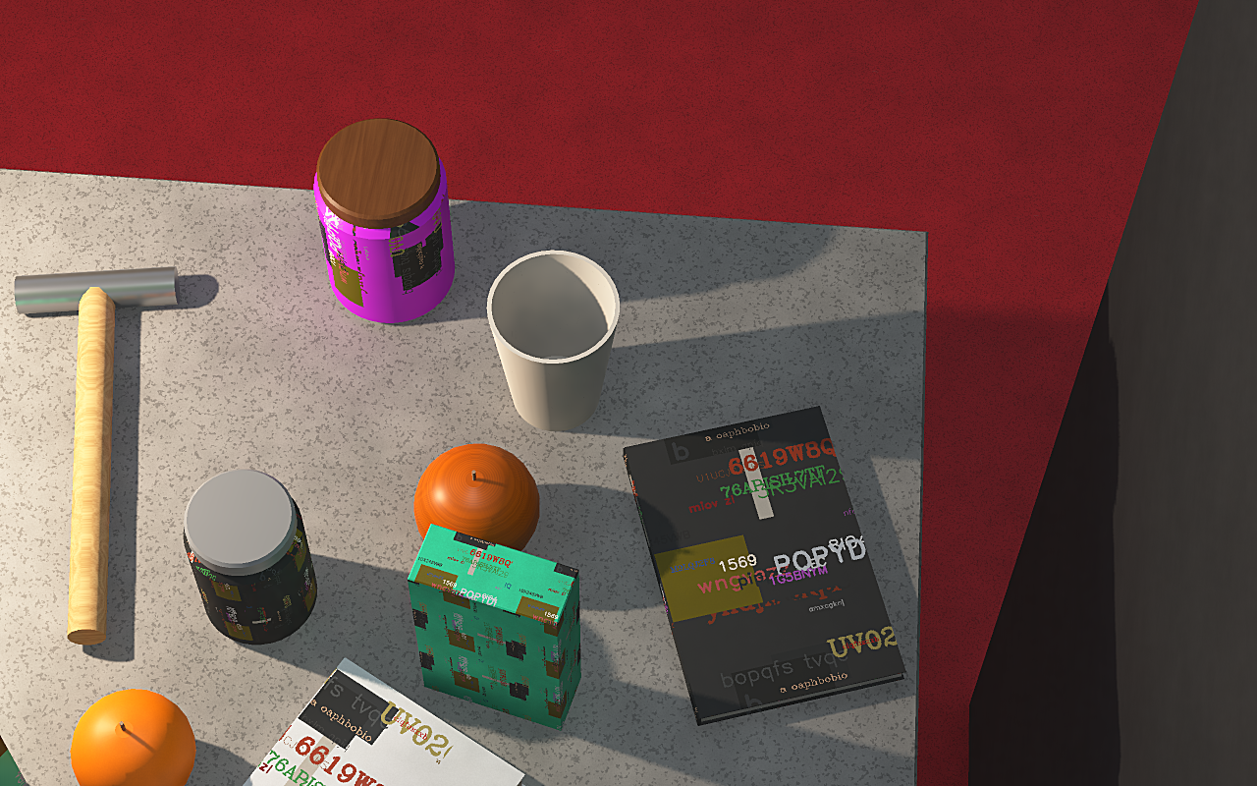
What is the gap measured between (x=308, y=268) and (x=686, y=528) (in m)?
0.338

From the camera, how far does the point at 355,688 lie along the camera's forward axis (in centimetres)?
159.8

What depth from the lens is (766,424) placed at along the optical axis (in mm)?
1705

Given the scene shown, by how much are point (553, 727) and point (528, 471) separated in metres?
0.169

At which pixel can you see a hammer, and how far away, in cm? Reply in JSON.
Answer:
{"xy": [93, 415], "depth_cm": 168.9}

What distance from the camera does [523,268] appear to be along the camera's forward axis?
1.654 metres

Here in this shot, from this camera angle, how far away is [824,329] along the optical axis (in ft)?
5.764

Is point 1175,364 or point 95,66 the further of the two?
point 95,66

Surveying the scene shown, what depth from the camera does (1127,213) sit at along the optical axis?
2.859 meters

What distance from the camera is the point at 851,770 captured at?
159.6cm

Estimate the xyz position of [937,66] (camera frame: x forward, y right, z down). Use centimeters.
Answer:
(296.0, 36.4, -38.5)

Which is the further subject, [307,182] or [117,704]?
[307,182]

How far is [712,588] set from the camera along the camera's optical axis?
1644 millimetres

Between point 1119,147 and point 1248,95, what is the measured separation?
5.001 ft

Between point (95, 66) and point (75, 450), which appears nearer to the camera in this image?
point (75, 450)

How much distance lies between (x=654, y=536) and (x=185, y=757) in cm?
33.8

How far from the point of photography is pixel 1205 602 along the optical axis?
142.1 centimetres

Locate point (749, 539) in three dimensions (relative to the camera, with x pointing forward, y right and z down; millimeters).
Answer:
(1662, 80, 97)
